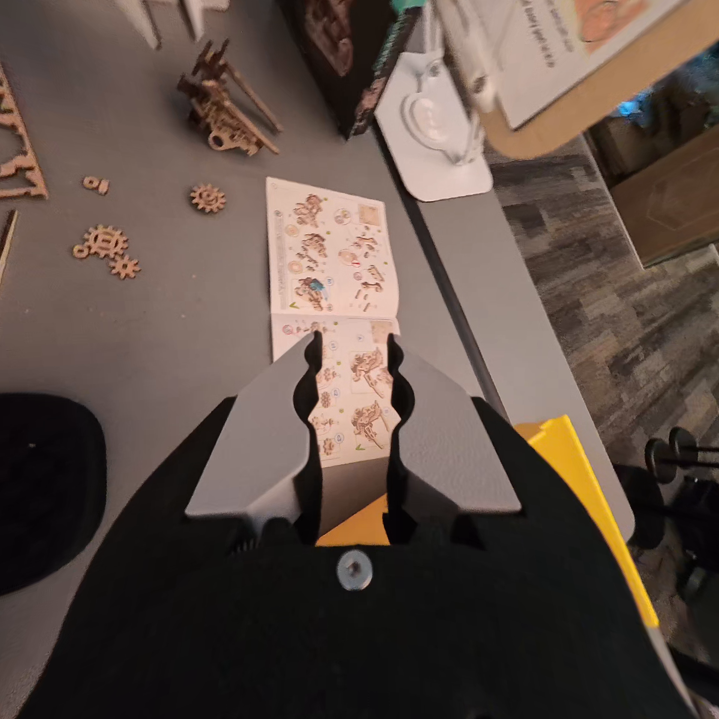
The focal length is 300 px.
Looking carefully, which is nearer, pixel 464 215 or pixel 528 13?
pixel 528 13

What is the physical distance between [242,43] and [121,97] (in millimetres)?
156

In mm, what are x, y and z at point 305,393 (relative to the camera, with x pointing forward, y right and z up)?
(101, -18, -11)

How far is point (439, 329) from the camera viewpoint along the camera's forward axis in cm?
37.8

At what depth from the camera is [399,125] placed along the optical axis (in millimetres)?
408

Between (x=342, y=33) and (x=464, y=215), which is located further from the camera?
(x=464, y=215)

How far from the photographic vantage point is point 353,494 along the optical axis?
298 mm

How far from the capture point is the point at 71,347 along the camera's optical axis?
0.767 feet

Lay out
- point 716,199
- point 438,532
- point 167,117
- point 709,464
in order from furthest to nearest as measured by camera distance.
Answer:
1. point 716,199
2. point 709,464
3. point 167,117
4. point 438,532

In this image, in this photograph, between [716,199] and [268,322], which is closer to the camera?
[268,322]

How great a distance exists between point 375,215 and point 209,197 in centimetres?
18.2

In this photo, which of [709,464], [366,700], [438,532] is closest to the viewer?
[366,700]

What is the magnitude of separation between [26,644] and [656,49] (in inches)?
22.88

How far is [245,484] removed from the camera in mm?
68

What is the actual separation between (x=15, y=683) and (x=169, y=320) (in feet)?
0.836

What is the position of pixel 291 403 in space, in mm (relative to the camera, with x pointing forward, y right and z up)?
(90, -20, -13)

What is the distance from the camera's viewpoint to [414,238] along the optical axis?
0.389 m

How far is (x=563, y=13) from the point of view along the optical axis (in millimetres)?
232

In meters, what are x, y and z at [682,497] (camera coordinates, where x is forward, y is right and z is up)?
(1.680, 1.791, -0.768)

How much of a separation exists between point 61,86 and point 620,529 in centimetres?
82.2

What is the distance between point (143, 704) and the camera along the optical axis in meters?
0.038

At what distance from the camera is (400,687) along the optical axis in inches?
1.54

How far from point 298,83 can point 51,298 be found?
1.150ft
